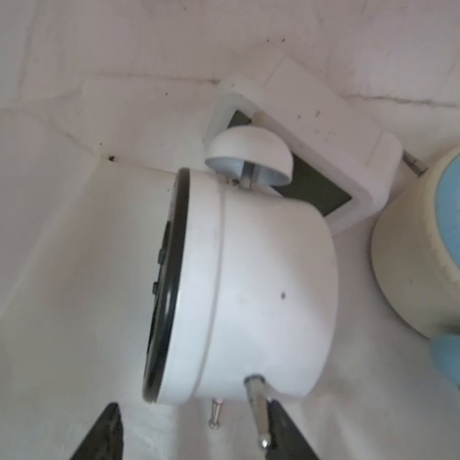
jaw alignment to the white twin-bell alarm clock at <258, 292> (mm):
right: 19, up: 37
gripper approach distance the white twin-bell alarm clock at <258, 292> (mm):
11
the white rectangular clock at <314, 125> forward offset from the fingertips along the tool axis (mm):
60
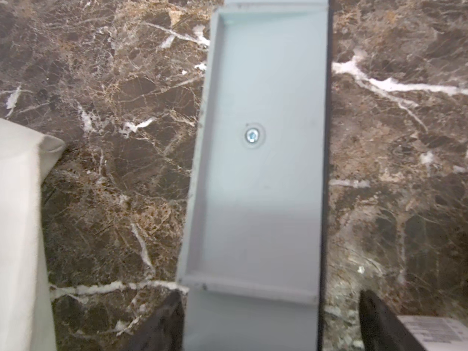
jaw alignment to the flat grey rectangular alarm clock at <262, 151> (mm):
left: 3, up: 56
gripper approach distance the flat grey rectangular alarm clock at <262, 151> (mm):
9
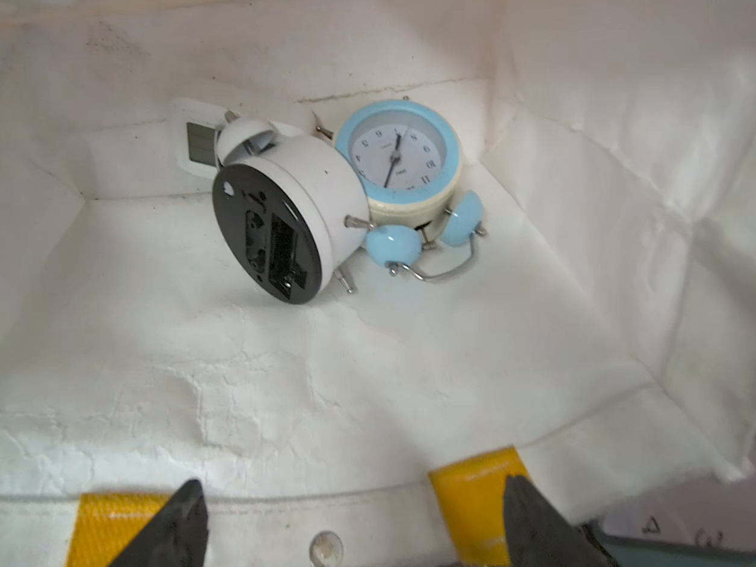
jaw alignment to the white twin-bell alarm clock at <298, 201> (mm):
left: 28, up: 28
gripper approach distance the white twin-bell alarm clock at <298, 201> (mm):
125
